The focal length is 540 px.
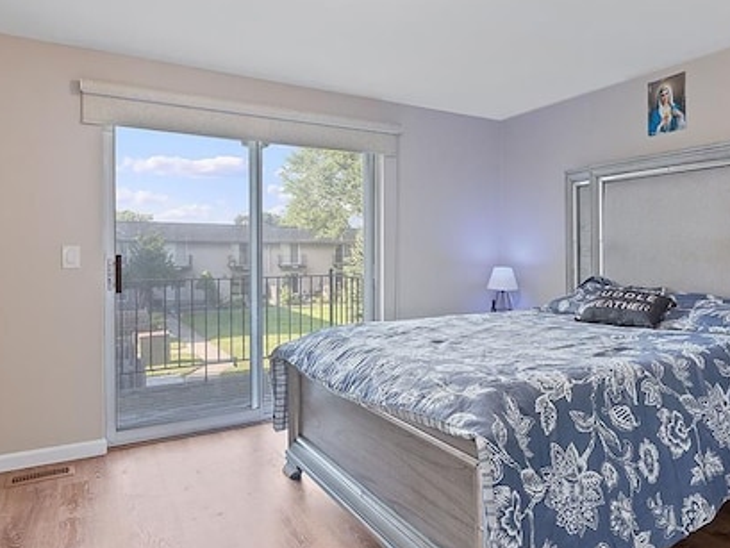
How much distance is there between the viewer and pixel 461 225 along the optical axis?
4.63 m

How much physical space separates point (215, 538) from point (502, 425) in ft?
4.78

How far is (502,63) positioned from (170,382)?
3.05 m

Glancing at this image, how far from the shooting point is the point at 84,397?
131 inches

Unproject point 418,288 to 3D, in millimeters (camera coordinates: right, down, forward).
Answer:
(454, 113, 4439)

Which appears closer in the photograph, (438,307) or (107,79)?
(107,79)

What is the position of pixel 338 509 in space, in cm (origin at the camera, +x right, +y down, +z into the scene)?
(-12, 109, 255)

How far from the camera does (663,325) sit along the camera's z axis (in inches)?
112

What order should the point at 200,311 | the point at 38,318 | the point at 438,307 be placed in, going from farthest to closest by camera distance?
the point at 438,307 > the point at 200,311 > the point at 38,318

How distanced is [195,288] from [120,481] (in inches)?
50.7

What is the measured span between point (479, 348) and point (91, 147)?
2.59 metres

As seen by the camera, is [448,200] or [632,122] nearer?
[632,122]

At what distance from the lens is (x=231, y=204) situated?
382cm

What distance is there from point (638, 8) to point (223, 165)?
2.69 metres

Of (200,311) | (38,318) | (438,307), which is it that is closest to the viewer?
(38,318)

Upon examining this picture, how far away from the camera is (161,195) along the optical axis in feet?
11.9

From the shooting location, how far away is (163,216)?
11.9 ft

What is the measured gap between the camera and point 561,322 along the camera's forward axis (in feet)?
10.3

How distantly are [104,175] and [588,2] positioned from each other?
2885 mm

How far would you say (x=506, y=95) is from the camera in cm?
402

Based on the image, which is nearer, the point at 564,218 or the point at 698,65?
the point at 698,65

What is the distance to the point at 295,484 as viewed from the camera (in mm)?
2839

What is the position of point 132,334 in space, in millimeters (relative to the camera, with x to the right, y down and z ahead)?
(-1498, 389, 3608)
